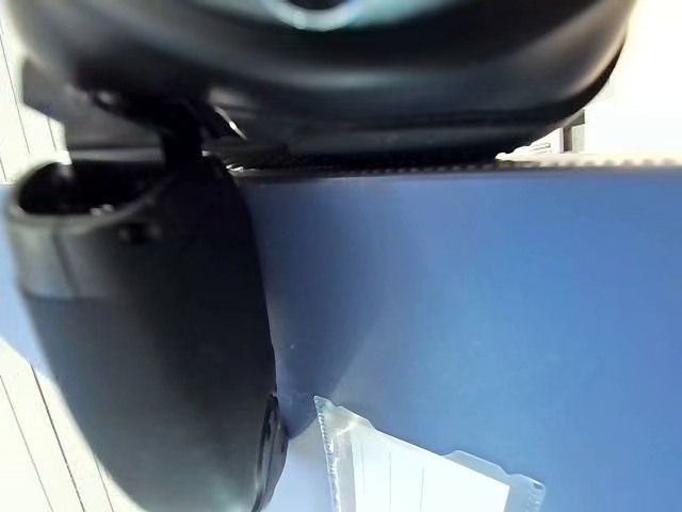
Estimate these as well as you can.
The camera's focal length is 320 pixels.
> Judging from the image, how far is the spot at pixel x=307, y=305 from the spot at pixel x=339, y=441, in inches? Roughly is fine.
2 inches
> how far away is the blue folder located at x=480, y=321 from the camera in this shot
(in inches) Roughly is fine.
3 inches
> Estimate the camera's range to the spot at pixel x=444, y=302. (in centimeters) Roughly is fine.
7 centimeters
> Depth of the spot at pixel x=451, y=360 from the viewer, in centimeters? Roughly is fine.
8 centimeters
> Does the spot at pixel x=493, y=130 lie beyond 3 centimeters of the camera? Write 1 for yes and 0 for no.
1
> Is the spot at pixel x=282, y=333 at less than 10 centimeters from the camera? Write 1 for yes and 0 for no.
1
